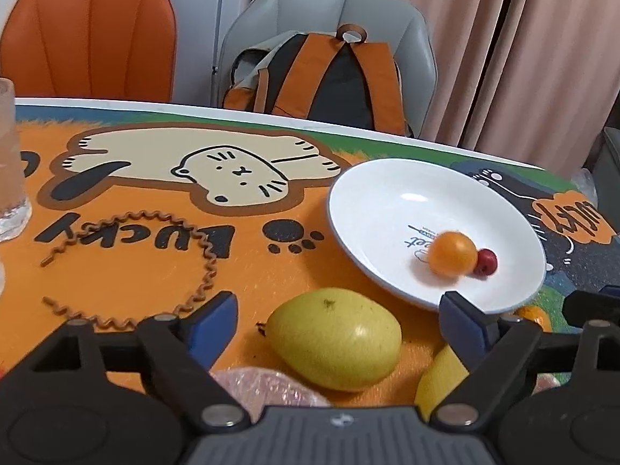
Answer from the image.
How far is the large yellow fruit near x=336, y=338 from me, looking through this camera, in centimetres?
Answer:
Its depth is about 21.5 centimeters.
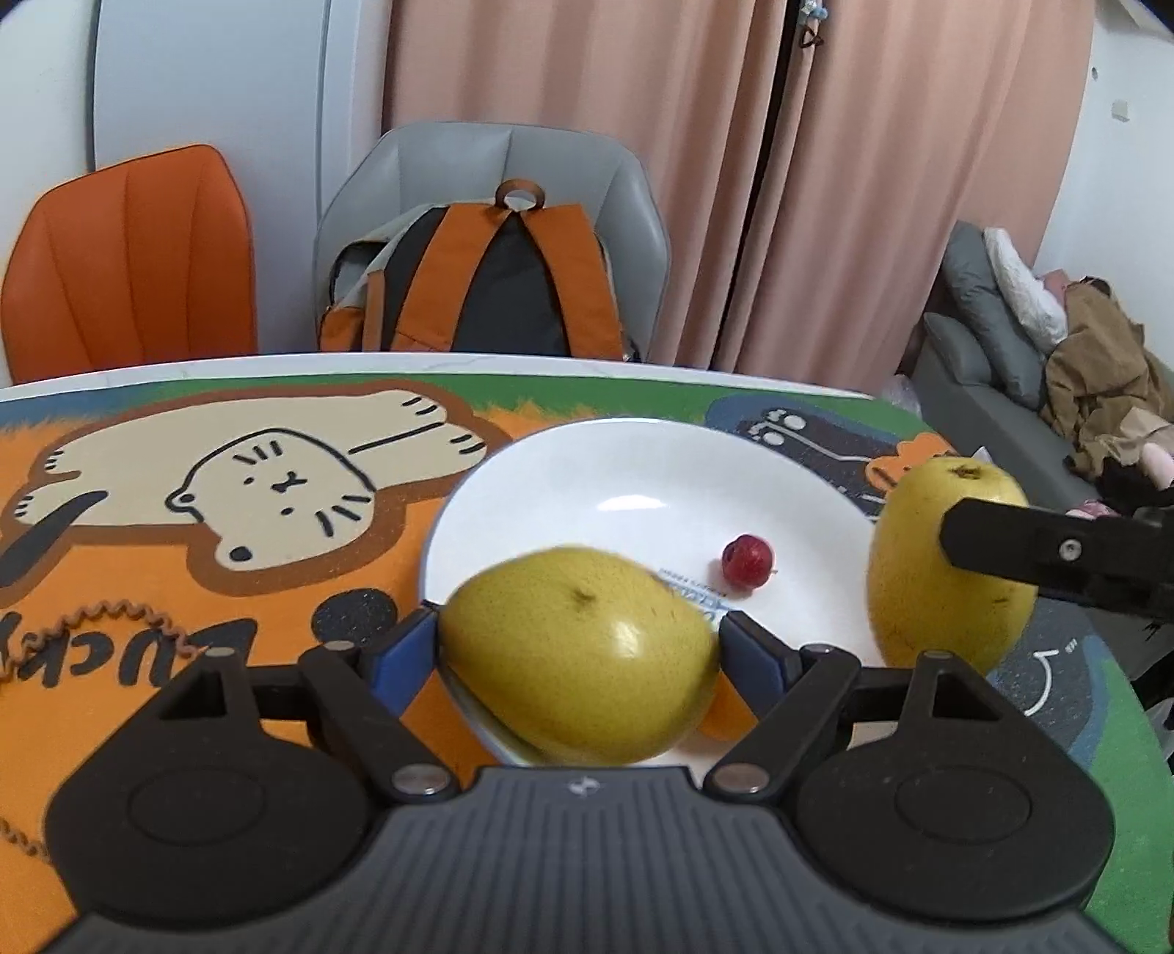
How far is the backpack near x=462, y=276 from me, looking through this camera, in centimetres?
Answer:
Its depth is about 57.6 centimeters.
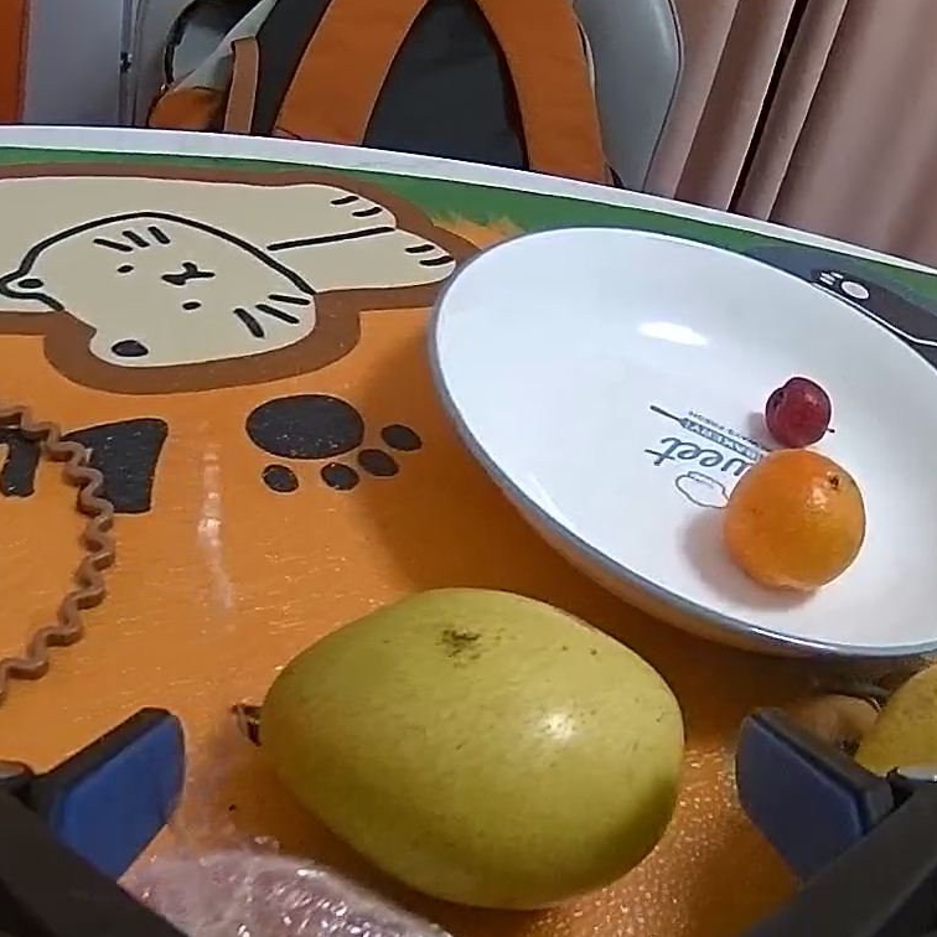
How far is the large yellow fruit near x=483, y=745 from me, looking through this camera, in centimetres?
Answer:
Its depth is about 15.6 centimeters.
